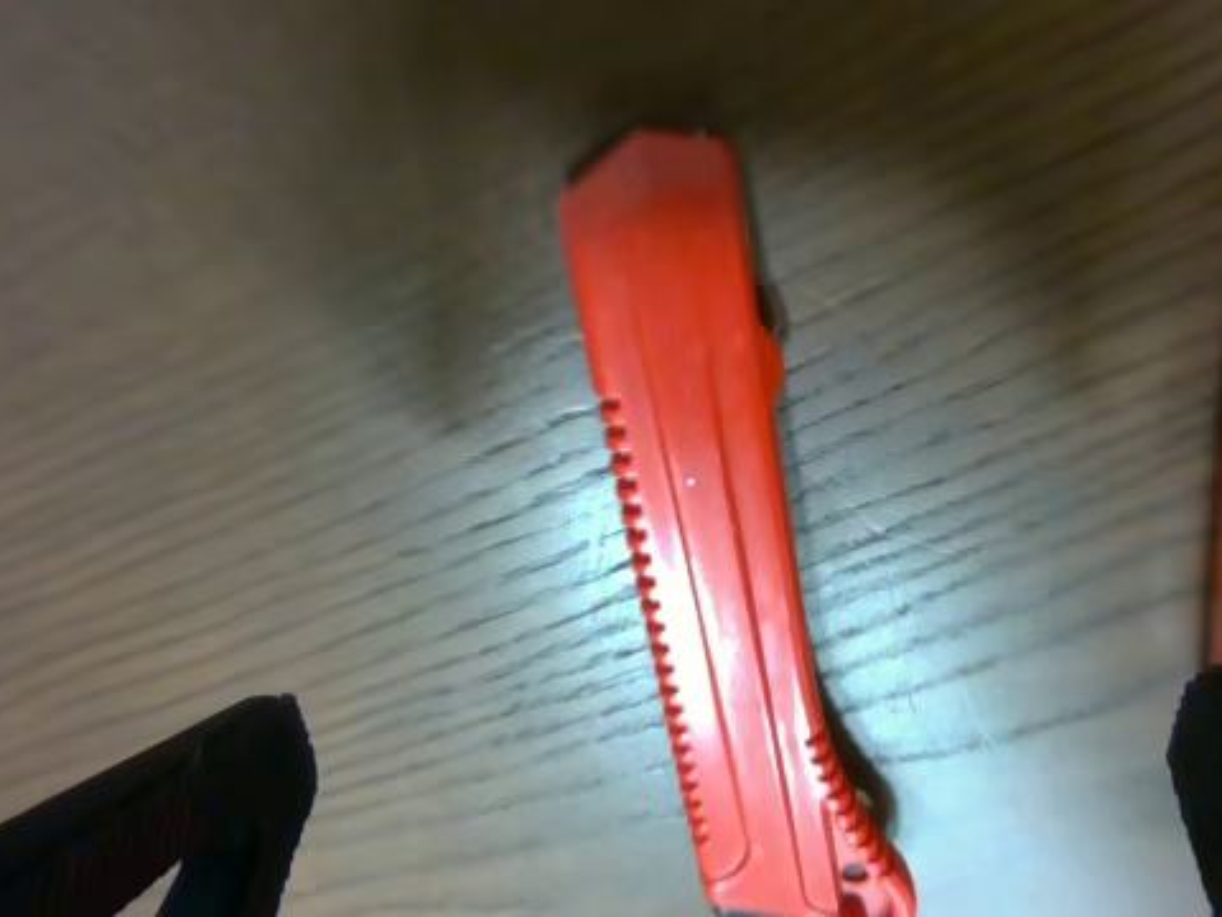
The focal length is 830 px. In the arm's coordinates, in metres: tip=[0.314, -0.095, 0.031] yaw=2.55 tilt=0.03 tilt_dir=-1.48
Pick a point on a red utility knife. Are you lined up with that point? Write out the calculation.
Red utility knife: at (711, 533)
Going straight down, the gripper lands at: (720, 611)
Error right in the picture ≈ -0.002 m
Error up in the picture ≈ 0.013 m
Picture right, in the arm's axes = (cos(yaw), sin(yaw)) = (cos(2.55), sin(2.55)) = (-0.830, 0.558)
Picture up, in the arm's axes = (-sin(yaw), cos(yaw)) = (-0.558, -0.830)
Move = error right · picture right + error up · picture up = -0.002 · (-0.830, 0.558) + 0.013 · (-0.558, -0.830) = (-0.006, -0.012) m
New position = tip + move = (0.314, -0.095) + (-0.006, -0.012) = (0.308, -0.107) m
Distance to move = √((-0.006)² + (-0.012)²) = 0.013 m
Lined up (within 0.02 m)? 0.013 < 0.02, so yes
